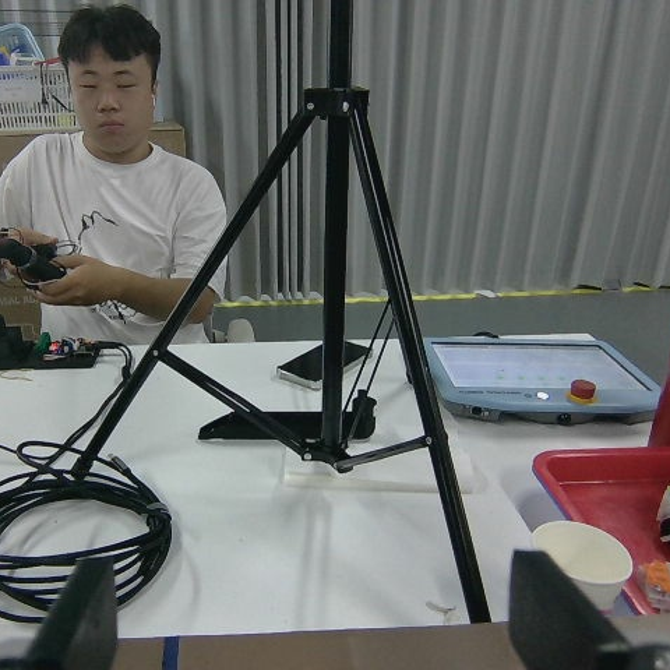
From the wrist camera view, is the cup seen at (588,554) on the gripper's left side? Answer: no
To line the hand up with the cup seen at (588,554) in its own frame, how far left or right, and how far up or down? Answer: right 24.2 centimeters; down 15.1 centimeters
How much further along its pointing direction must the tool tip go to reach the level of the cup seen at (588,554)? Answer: ~33.0 centimeters
